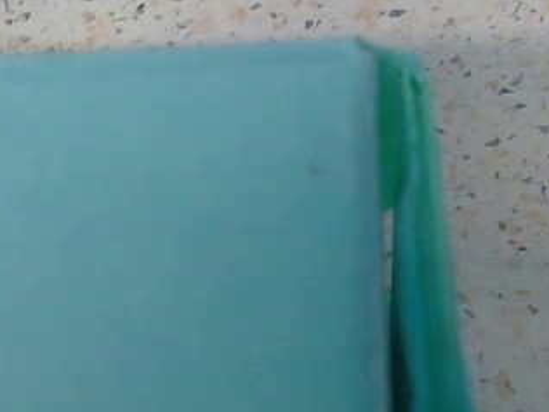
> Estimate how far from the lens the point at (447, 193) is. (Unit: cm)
Around 14.5 cm.
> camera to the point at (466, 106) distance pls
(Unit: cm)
That's 15.3 cm.
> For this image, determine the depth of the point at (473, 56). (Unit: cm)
I'd estimate 15.7 cm.
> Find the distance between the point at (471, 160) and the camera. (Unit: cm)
14.7 cm, roughly.
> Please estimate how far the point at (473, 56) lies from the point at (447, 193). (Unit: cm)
About 3.5 cm.
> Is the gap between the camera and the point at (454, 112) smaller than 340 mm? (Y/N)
Y.
